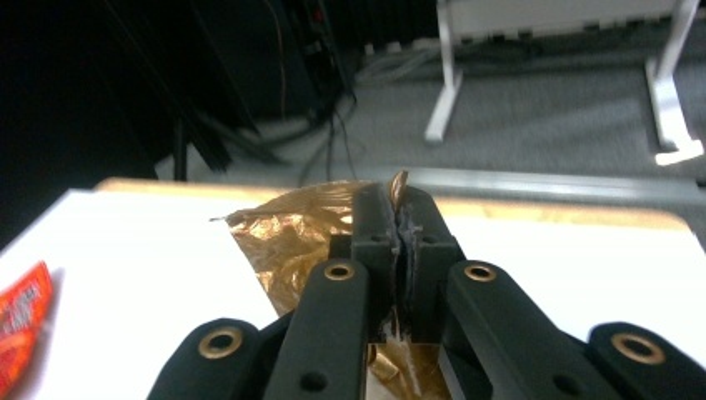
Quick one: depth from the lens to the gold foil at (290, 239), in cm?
12.6 centimetres
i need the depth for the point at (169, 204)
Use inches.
19.4 inches
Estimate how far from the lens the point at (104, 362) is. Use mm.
341 millimetres
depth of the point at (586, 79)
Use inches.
57.3 inches
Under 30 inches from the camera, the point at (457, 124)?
no
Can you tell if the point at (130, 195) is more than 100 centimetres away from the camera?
no
